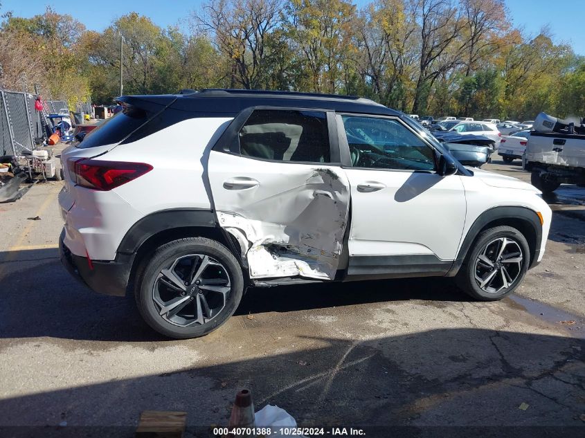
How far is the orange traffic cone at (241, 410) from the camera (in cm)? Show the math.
Opposite edges: (243, 389), (243, 427)
True size ≈ 18.3 cm
Apparent size = 427 - 389 = 38 px
Focal length ≈ 480 px
Depth = focal length × true size / apparent size = 480 × 18.3 / 38 = 231.2 cm
